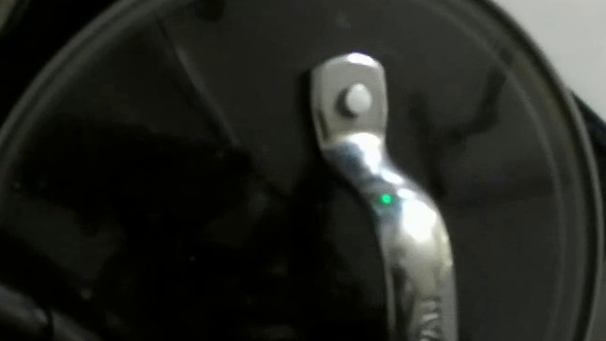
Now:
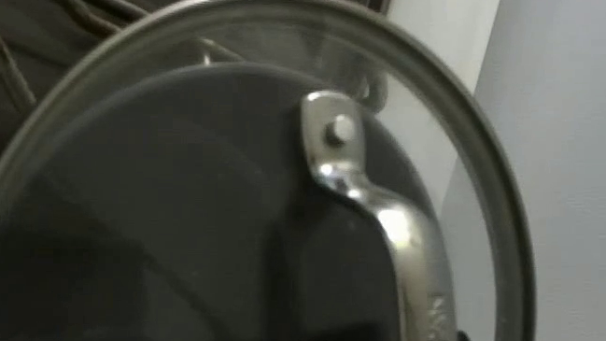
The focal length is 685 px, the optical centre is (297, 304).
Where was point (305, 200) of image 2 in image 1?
moved
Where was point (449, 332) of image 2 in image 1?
moved
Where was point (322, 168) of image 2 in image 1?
moved
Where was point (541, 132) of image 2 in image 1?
out of view
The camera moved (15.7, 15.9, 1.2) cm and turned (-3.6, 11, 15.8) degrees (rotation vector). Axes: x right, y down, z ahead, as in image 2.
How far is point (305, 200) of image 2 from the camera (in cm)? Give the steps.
Match in image 1: it moved, so can't triangulate
Estimated depth: about 16.0 cm
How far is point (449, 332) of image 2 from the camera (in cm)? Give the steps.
Match in image 1: it moved, so can't triangulate
Estimated depth: about 13.4 cm
